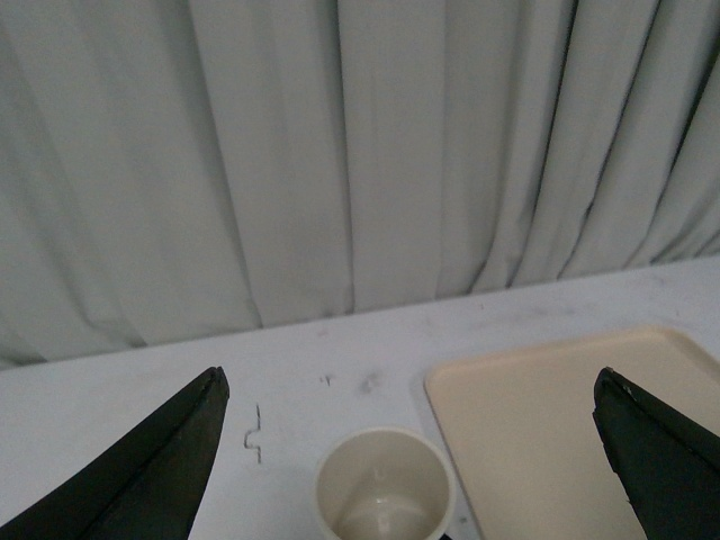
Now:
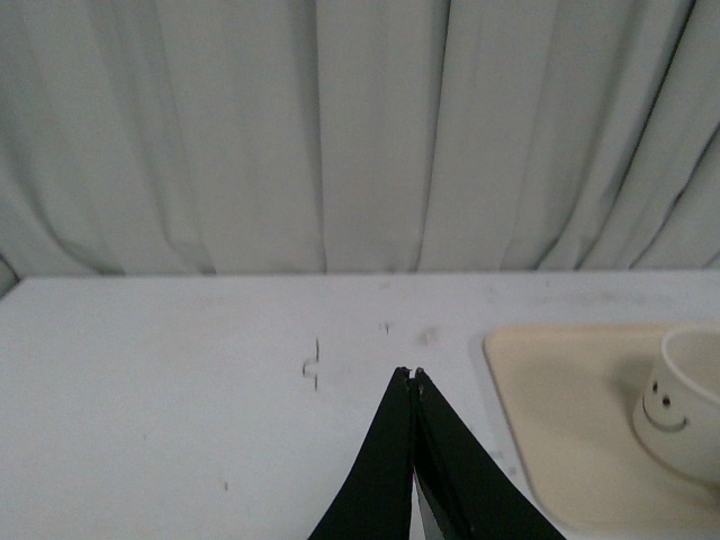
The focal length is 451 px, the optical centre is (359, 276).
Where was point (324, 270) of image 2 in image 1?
[260, 325]
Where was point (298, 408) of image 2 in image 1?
[242, 487]
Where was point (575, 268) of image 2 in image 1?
[506, 286]
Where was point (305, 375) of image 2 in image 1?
[247, 446]
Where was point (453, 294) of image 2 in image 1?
[392, 331]
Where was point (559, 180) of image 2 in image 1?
[476, 208]
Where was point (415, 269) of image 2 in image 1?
[352, 310]
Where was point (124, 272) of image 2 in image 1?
[45, 360]
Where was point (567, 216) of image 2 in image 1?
[490, 240]
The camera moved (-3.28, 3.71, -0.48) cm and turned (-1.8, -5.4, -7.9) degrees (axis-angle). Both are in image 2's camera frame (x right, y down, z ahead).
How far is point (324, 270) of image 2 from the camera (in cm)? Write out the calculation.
Match in image 1: (260, 325)
Lens distortion: small
Corrected for the turn = (260, 325) rotated by (1.8, 5.4, 7.9) degrees = (299, 299)
Parallax in y = 299 − 270 = 29 px
Pixels from centre = 299 − 276 = 23 px
Depth = (focal length × move down − pixels from centre × move ahead) ÷ parallax = (451 × 3.71 − 23 × (-0.48)) ÷ 29 = (1673.21 − (-11.04)) ÷ 29 = 1684.25 ÷ 29 = 58.1 cm
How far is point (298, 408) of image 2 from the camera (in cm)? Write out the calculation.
Match in image 1: (242, 487)
Lens distortion: small
Corrected for the turn = (242, 487) rotated by (1.8, 5.4, 7.9) degrees = (262, 451)
Parallax in y = 451 − 408 = 43 px
Pixels from centre = 451 − 276 = 175 px
Depth = (focal length × move down − pixels from centre × move ahead) ÷ parallax = (451 × 3.71 − 175 × (-0.48)) ÷ 43 = (1673.21 − (-84)) ÷ 43 = 1757.21 ÷ 43 = 40.9 cm
